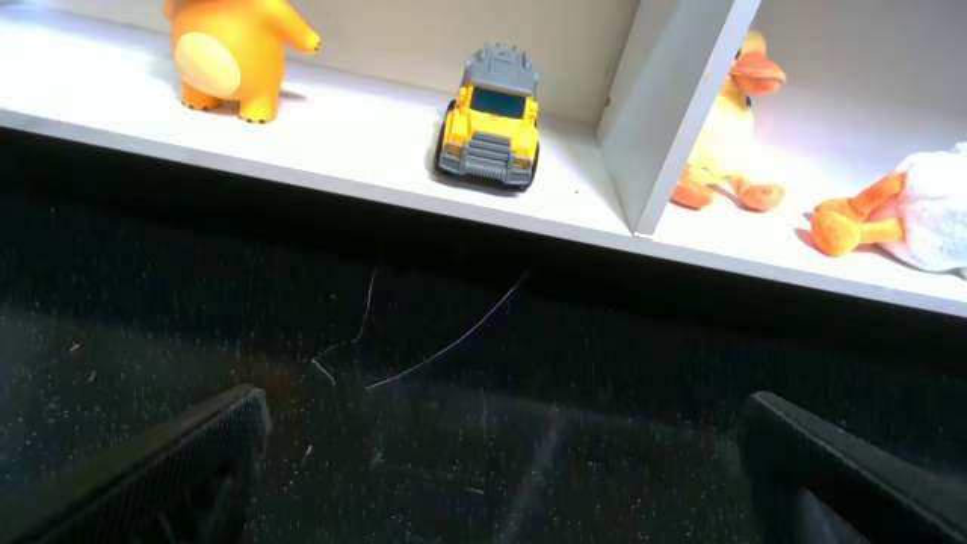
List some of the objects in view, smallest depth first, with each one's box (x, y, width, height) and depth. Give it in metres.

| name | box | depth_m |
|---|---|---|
| yellow toy truck | [435, 45, 104, 147] | 0.278 |
| orange toy figure | [163, 0, 157, 124] | 0.287 |
| white plush toy | [811, 142, 156, 136] | 0.309 |
| yellow plush duck | [672, 30, 114, 182] | 0.344 |

